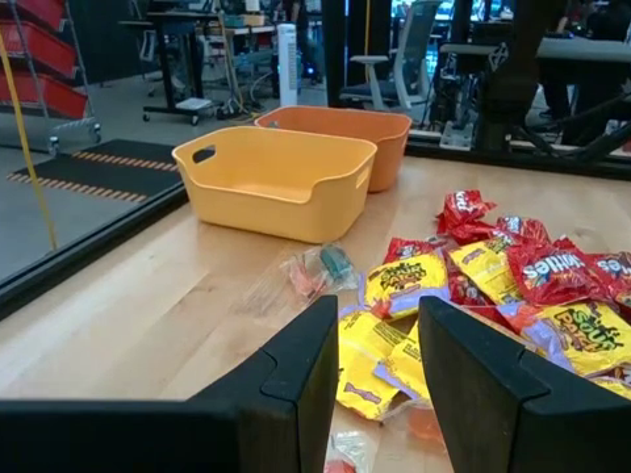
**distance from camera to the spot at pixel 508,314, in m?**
0.28

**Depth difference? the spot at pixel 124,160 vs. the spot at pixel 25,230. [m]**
1.03

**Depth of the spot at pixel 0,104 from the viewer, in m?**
3.33

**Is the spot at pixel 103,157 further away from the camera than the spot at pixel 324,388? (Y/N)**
Y

